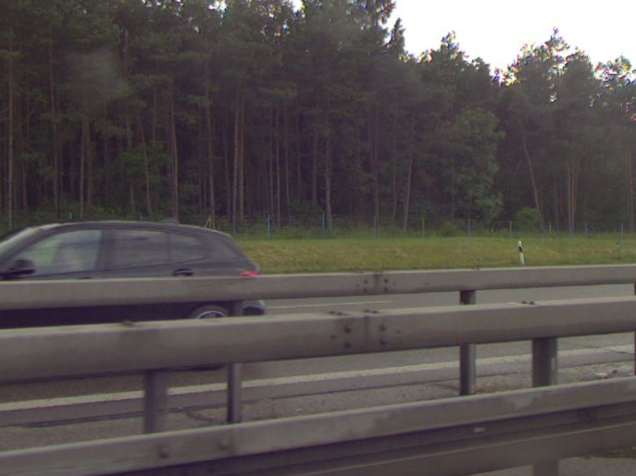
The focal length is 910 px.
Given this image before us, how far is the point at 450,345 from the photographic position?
4.03 meters

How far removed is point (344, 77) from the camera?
54.7 m

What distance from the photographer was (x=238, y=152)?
52.8 m

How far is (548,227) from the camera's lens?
5970cm

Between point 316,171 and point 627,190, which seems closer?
point 316,171

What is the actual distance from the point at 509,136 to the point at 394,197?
42.1 ft

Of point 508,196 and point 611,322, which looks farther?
point 508,196

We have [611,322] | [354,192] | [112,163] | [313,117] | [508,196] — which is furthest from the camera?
[508,196]

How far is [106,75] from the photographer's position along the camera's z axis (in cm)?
4479

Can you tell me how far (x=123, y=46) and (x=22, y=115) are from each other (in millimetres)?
6608

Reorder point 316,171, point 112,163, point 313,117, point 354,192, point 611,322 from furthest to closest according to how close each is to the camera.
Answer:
point 316,171
point 354,192
point 313,117
point 112,163
point 611,322

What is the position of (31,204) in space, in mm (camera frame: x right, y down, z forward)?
(-15011, -1678, 47712)

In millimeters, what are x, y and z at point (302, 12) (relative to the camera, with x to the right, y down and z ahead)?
(-1027, -14064, 58271)

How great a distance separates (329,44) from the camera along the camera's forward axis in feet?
175

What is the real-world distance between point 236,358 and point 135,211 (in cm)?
4638

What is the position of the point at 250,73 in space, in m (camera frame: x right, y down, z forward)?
(-3.66, -8.67, 49.49)

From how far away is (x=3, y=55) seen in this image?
4488cm

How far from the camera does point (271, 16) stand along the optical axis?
53.1m

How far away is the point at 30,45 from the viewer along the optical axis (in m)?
45.9

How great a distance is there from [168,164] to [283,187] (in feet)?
26.0

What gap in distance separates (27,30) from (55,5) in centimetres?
185

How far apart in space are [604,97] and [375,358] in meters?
68.2

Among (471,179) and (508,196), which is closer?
(471,179)
